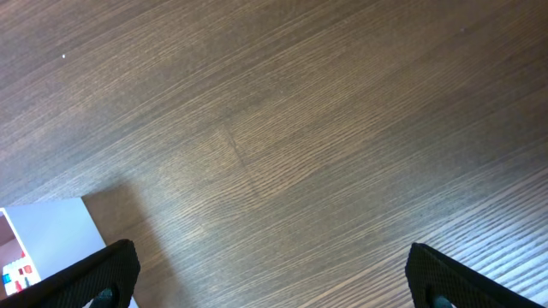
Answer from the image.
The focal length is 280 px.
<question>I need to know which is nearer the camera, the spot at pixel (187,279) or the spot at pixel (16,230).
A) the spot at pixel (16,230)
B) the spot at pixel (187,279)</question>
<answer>A</answer>
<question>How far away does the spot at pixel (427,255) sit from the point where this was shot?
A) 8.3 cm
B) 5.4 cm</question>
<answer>A</answer>
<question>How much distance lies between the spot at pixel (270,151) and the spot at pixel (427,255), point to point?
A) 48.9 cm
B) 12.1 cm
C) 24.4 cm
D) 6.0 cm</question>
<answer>C</answer>
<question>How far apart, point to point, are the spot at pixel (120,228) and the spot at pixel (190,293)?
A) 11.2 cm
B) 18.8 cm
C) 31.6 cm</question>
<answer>A</answer>
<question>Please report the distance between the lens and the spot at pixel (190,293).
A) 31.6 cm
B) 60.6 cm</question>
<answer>A</answer>
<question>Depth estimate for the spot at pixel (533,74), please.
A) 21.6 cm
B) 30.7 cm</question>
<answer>B</answer>
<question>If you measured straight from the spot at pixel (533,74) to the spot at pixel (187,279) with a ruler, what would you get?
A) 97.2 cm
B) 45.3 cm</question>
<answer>B</answer>
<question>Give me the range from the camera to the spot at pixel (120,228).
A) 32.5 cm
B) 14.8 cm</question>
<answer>A</answer>
